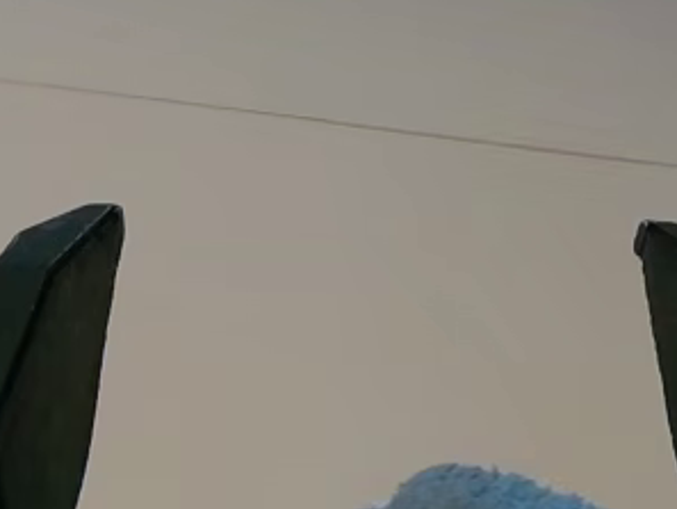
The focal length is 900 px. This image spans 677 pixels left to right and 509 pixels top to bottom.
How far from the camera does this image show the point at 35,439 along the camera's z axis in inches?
3.50

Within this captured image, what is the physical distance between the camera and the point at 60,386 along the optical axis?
3.84 inches

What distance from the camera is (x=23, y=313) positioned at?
0.09m

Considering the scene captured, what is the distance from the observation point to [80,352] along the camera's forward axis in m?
0.10

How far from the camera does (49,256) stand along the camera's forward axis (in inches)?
3.91
